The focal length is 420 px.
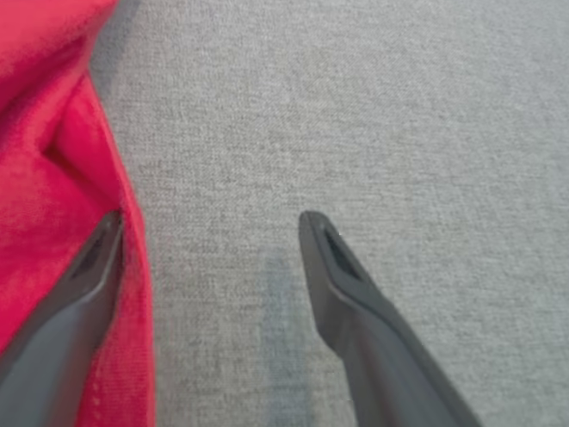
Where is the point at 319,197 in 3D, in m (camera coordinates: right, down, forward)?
(0.010, -0.005, 0.129)

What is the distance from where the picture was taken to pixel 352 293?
80 millimetres

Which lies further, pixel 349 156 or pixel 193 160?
pixel 349 156

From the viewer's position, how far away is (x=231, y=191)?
0.12 metres

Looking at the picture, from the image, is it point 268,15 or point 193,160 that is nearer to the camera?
point 193,160

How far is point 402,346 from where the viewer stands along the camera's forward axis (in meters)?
0.07

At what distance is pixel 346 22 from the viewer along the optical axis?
0.17m

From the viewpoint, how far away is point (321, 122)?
143 mm

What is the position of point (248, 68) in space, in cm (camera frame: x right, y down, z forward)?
(-1.2, -5.0, 14.3)

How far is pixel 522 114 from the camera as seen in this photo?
0.18 meters

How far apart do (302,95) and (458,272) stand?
7.3 centimetres

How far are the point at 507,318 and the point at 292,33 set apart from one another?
11.8 cm

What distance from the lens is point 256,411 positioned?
0.10 meters

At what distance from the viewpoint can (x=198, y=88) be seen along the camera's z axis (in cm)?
13.2

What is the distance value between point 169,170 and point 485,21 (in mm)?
178

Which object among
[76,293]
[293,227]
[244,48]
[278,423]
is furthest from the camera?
[244,48]

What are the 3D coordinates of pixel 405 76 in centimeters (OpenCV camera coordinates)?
(4.5, -5.2, 16.9)

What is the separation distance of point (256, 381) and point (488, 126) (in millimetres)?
129

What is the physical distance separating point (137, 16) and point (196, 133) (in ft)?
0.17

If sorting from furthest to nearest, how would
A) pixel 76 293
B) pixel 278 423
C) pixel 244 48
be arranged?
pixel 244 48
pixel 278 423
pixel 76 293

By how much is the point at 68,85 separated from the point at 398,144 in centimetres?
10.6

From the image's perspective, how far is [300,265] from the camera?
0.387 ft
